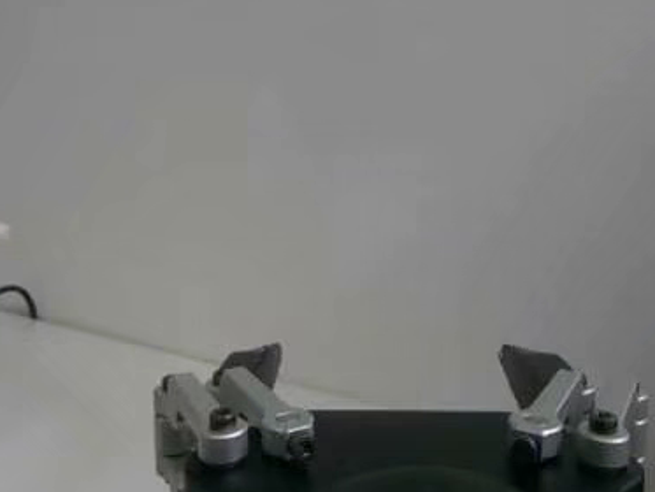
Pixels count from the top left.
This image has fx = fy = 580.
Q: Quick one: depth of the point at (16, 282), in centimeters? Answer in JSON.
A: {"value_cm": 69.7}
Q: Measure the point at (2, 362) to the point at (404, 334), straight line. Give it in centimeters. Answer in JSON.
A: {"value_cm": 40.4}
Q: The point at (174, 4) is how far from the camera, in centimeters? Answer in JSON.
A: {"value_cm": 60.3}
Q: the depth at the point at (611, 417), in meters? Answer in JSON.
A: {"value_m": 0.155}
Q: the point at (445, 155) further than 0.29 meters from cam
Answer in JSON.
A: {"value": true}
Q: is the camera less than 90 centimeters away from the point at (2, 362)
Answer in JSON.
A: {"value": true}
